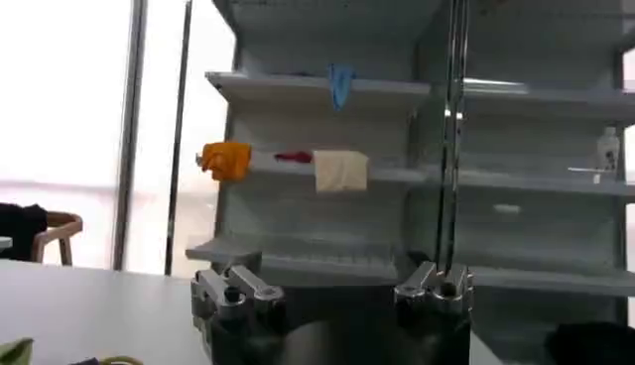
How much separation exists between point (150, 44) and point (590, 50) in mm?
2298

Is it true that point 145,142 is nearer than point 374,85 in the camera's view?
No

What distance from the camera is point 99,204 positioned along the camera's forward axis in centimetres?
196.2

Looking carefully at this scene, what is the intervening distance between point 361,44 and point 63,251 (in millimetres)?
1768

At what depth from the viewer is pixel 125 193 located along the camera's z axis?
191.5 centimetres

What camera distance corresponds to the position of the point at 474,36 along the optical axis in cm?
146.6

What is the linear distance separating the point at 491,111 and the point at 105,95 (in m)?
2.121

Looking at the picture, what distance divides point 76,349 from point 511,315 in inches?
64.81

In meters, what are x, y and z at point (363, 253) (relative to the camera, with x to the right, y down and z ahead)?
(0.180, 0.275, 1.407)

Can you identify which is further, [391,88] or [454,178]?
[391,88]

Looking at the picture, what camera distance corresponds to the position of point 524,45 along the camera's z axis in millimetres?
1497

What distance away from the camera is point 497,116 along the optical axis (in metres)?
1.517

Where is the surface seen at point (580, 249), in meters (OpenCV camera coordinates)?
(1.208, 0.282, 1.514)

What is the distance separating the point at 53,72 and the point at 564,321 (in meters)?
3.088

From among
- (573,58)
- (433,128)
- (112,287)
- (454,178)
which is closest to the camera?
(112,287)

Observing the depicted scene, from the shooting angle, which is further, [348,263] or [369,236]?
[369,236]

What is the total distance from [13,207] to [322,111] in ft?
5.541

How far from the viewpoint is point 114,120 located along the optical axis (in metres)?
1.959

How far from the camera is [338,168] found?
122.9cm

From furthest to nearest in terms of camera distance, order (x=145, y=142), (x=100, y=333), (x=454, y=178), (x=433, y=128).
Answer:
1. (x=145, y=142)
2. (x=433, y=128)
3. (x=454, y=178)
4. (x=100, y=333)

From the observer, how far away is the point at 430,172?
1.212 metres

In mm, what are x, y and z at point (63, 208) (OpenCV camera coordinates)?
(-1576, 121, 1983)

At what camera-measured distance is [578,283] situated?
119.7 cm
